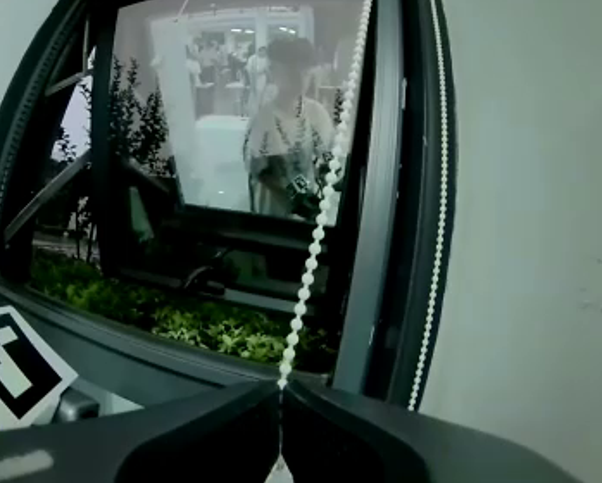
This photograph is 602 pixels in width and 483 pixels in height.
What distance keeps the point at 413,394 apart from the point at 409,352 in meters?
0.041

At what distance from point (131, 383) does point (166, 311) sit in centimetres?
45.6

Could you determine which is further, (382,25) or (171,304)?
(171,304)

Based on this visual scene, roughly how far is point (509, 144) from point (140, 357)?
41.7cm

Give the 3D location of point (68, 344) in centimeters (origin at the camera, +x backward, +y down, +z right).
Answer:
(-27.8, 14.3, -33.3)

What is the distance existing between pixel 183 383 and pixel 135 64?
694 millimetres

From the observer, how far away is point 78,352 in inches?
10.85

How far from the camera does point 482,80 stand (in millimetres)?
185

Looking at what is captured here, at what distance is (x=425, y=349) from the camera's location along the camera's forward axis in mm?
211

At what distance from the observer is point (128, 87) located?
0.519 m

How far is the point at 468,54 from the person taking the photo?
206 millimetres

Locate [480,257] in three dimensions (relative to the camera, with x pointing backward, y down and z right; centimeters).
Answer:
(-17.5, 1.1, 13.4)

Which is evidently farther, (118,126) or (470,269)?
(118,126)

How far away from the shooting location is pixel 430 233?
0.220 meters

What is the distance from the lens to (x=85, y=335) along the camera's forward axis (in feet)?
0.890

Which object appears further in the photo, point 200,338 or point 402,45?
point 200,338

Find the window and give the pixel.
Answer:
[237, 137]

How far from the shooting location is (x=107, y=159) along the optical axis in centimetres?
55.2
